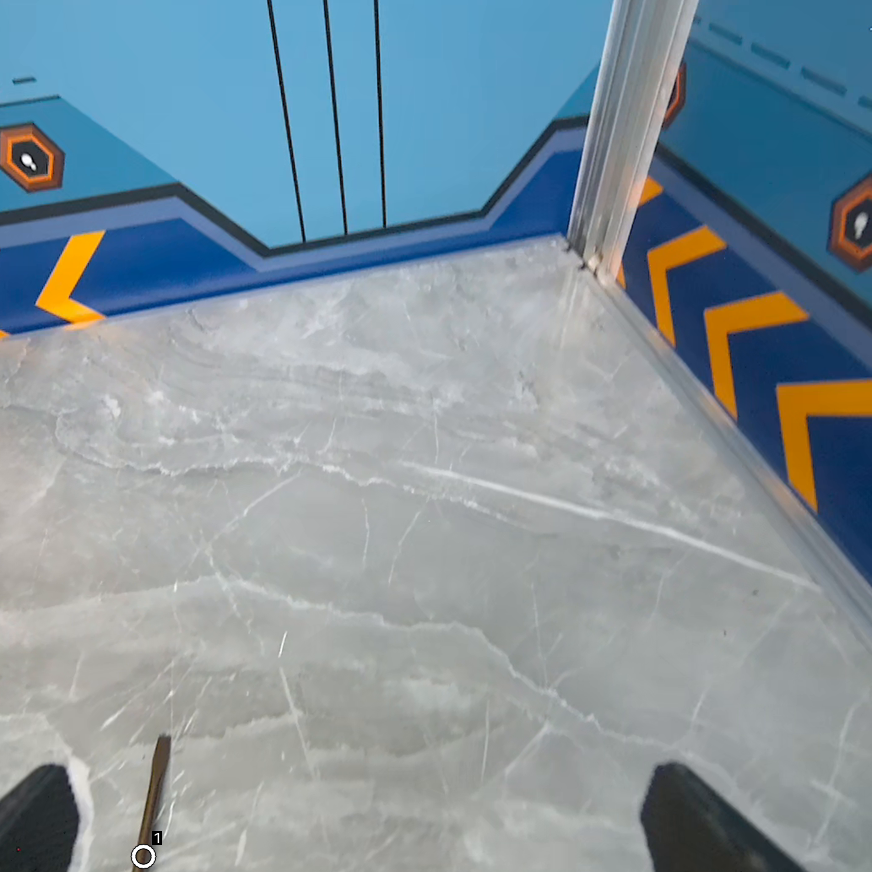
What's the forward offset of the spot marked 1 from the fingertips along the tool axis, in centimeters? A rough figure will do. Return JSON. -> {"result_cm": 8}
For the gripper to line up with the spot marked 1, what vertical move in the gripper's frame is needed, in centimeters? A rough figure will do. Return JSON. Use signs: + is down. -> {"down_cm": 15}
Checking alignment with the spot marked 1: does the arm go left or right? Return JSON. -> {"result": "left"}
